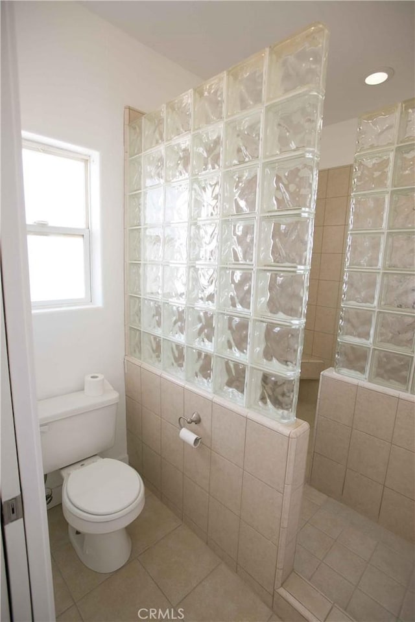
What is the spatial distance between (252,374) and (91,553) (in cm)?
122

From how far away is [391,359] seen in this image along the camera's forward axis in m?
1.64

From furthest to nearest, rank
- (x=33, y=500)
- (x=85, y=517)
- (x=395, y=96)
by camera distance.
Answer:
(x=395, y=96) > (x=85, y=517) > (x=33, y=500)

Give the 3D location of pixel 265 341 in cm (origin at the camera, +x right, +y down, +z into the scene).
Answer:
(24, 12, 123)

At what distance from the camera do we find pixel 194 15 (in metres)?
1.48

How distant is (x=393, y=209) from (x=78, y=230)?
1.77m

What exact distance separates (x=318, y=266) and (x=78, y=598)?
303 cm

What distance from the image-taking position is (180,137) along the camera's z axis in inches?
58.2

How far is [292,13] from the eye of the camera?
4.84 feet

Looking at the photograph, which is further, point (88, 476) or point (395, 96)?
point (395, 96)

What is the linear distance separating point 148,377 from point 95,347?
382 millimetres

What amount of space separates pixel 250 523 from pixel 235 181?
1514 mm

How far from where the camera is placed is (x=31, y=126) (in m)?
1.44

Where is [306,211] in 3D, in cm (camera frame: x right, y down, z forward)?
(35, -35, 105)

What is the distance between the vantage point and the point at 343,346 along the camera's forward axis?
1.83 meters

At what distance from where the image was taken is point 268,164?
1.14 m

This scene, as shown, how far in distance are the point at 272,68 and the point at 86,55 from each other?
108 centimetres

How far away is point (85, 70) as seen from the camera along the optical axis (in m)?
1.56

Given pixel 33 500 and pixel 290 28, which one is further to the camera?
pixel 290 28

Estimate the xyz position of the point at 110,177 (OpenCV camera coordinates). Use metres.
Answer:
(-0.57, -0.79, 1.76)

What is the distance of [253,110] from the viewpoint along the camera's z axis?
115 cm

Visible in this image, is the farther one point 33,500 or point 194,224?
point 194,224

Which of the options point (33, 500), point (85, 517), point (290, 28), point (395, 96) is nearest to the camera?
point (33, 500)
